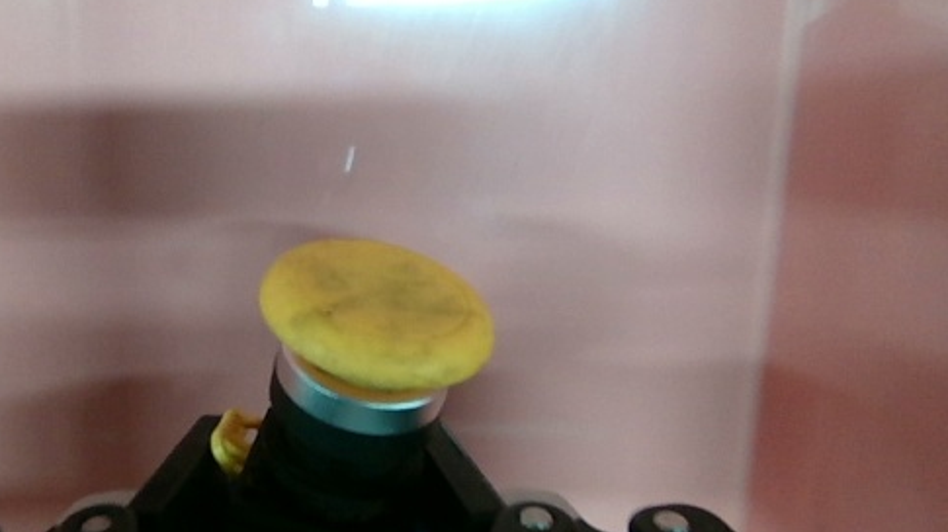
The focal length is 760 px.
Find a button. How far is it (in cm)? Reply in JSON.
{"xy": [374, 354], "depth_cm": 12.0}
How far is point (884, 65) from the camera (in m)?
0.15
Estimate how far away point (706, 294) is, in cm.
18.8
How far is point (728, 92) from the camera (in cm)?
17.9
